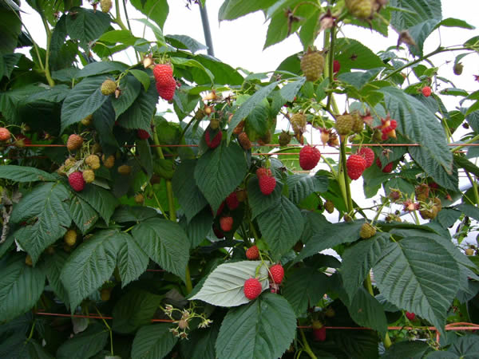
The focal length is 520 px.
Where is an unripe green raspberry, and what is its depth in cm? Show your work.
Location: (312, 65)
Endpoints: (311, 80), (313, 51)
Apparent span = √((313 − 311)² + (80 − 51)²) = 29 px
Real span ≈ 2.2 cm
Depth = focal length × real span ÷ apparent span = 520 × 2.2 ÷ 29 = 39.4 cm
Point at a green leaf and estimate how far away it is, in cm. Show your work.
Location: (421, 134)
Endpoints: (392, 87), (454, 188)
Apparent span = √((454 − 392)² + (188 − 87)²) = 119 px
Real span ≈ 9.3 cm
Depth = focal length × real span ÷ apparent span = 520 × 9.3 ÷ 119 = 40.6 cm
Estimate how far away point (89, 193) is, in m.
0.562
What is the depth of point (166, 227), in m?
0.562
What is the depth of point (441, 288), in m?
0.436
